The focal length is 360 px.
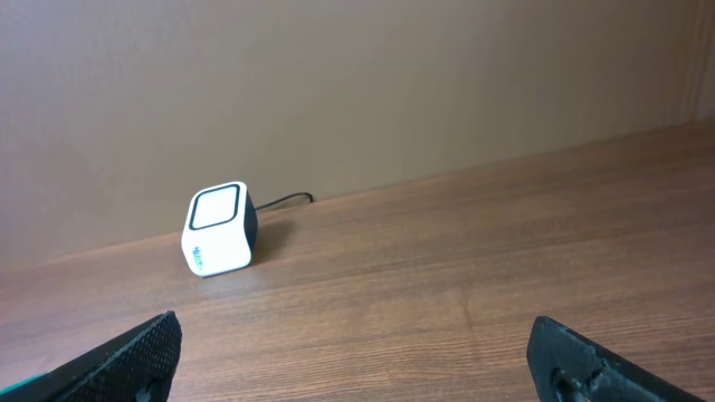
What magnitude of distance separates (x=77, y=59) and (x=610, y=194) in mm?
771

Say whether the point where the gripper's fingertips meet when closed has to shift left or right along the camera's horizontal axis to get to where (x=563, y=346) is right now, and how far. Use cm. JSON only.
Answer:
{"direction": "right", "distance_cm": 4.7}

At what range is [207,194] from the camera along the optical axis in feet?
1.794

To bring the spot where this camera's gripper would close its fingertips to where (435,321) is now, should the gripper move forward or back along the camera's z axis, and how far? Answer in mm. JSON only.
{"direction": "forward", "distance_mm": 242}

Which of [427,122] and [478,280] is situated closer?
[478,280]

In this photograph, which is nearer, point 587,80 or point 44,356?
point 44,356

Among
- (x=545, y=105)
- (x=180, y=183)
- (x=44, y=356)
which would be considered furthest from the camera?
(x=180, y=183)

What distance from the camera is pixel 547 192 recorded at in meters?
0.488

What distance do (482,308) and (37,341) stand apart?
54.5 centimetres

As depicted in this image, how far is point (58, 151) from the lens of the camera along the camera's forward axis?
0.607 meters

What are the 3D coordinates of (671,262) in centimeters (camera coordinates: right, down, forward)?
(29.2, 5.8, 33.0)

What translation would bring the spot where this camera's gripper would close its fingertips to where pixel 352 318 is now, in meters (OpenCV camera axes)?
(-0.002, 0.085, 0.269)

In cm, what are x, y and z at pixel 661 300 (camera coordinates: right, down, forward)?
(25.4, 8.4, 29.7)

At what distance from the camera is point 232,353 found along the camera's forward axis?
360mm

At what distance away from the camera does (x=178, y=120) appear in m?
0.582

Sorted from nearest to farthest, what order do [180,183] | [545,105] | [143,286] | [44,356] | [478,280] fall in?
[478,280] < [44,356] < [143,286] < [545,105] < [180,183]

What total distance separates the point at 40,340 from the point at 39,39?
426 millimetres

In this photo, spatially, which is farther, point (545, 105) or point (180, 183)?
point (180, 183)

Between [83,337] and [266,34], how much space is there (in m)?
0.468

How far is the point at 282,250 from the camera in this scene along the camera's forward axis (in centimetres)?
51.9

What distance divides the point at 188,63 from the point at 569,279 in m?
0.570

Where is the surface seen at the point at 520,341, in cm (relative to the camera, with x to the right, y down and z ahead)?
(13.6, 11.6, 29.6)

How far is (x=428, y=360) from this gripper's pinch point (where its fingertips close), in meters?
0.236

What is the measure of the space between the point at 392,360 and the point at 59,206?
677mm

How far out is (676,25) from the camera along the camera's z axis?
20.08 inches

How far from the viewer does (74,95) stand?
1.853 ft

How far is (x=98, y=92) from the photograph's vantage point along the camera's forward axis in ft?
1.846
